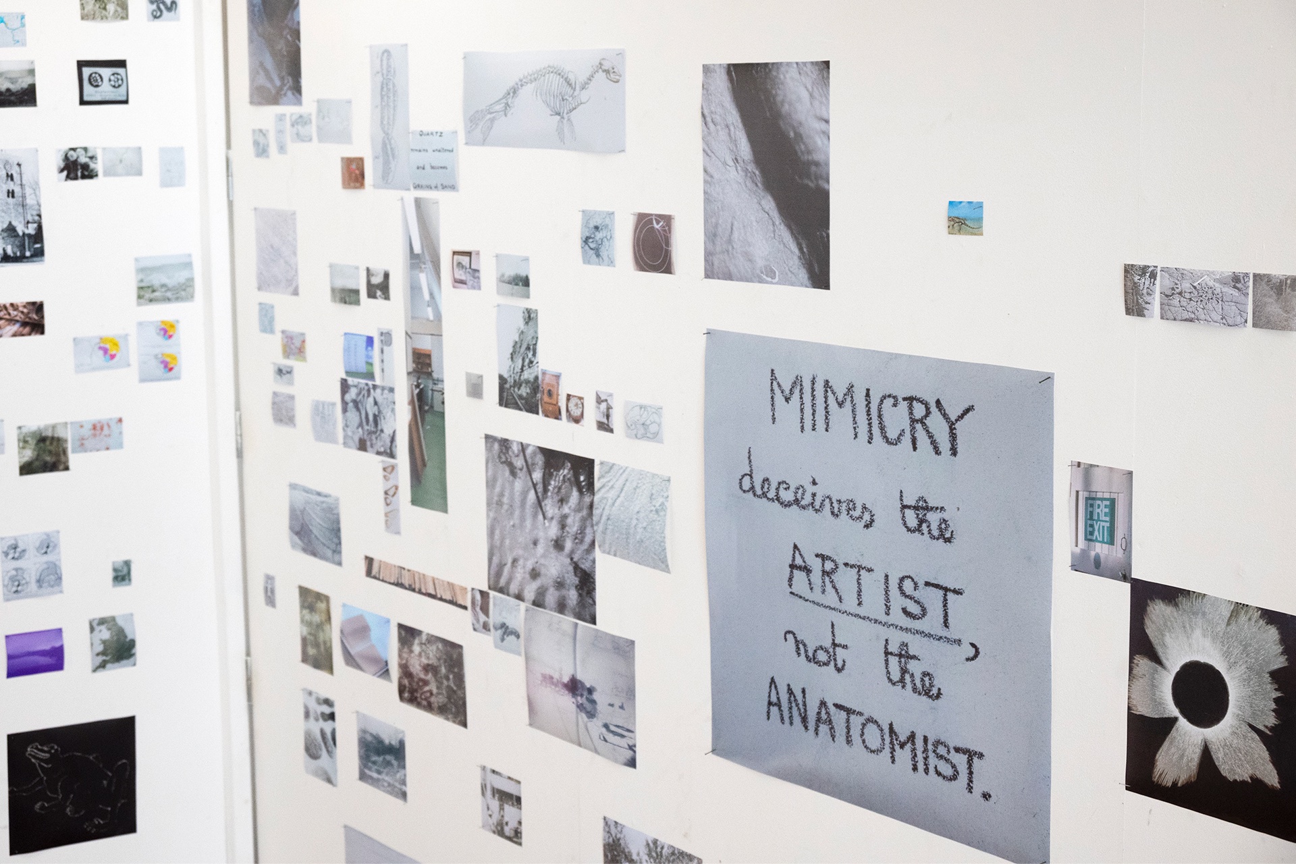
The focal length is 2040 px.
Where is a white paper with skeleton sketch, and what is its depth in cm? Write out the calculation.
Position in the image: (546, 100)
Edge pixels: (464, 97), (625, 101)
Apparent size = √((625 − 464)² + (101 − 97)²) = 161 px
Physical size ≈ 32.0 cm
Distance from the camera = focal length × physical size ÷ apparent size = 2040 × 32.0 ÷ 161 = 405.5 cm
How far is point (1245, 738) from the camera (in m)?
3.268
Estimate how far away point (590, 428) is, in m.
4.105
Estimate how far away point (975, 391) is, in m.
3.489
